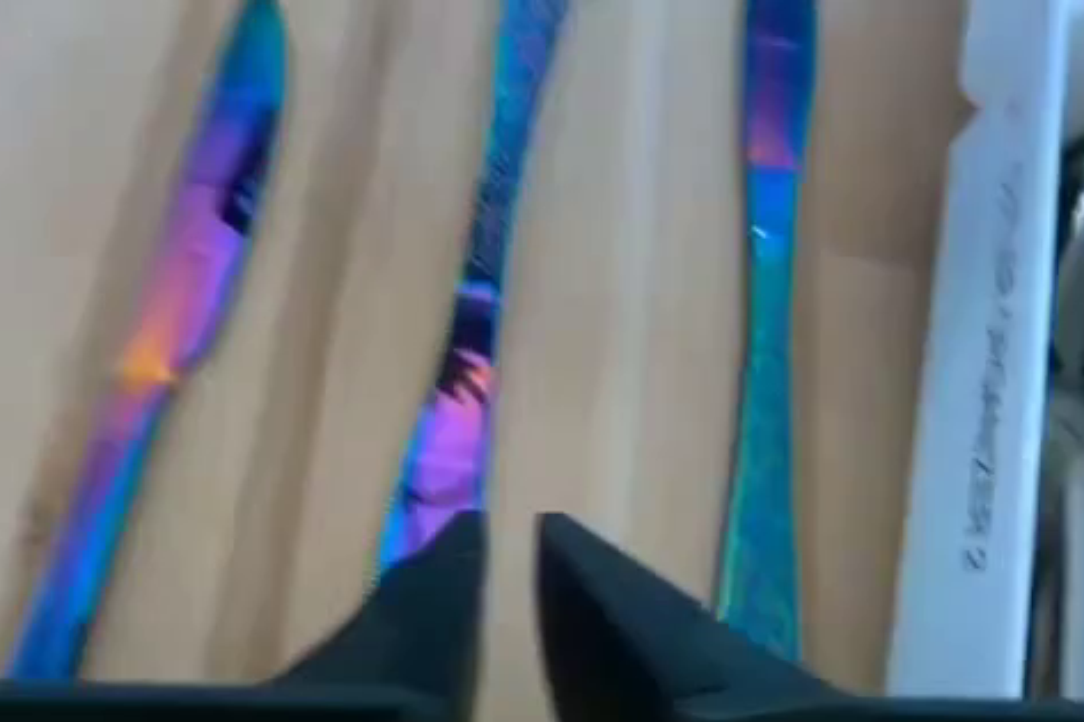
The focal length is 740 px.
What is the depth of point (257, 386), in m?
0.178
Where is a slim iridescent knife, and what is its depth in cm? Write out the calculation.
Position in the image: (223, 168)
Edges: (132, 335), (199, 358)
Apparent size = √((199 - 132)² + (358 - 335)²) = 71 px
True size ≈ 1.8 cm
Distance = focal length · true size / apparent size = 740 · 1.8 / 71 = 18.8 cm
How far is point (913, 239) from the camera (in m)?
0.199
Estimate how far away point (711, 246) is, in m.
0.195
